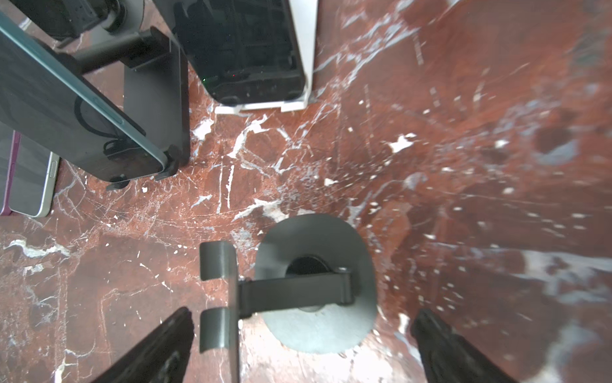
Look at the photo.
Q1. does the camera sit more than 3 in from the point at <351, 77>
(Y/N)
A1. Y

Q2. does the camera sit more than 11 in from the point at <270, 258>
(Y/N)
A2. N

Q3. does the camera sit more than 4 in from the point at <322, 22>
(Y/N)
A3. Y

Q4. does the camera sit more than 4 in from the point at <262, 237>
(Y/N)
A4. Y

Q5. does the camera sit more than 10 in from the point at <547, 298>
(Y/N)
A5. N

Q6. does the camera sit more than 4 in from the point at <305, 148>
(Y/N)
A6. Y

